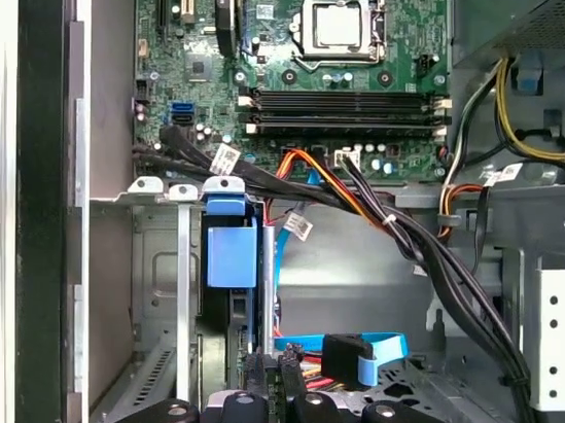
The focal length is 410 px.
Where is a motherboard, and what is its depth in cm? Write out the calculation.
Location: (269, 57)
Endpoints: (136, 71), (448, 71)
Size in pixels = 448 - 136 = 312 px
Physical size: about 24.5 cm
Distance = focal length * physical size / size in pixels = 410 * 24.5 / 312 = 32.2 cm
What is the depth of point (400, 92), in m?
0.312
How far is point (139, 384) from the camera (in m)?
0.250
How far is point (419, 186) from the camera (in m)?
0.325
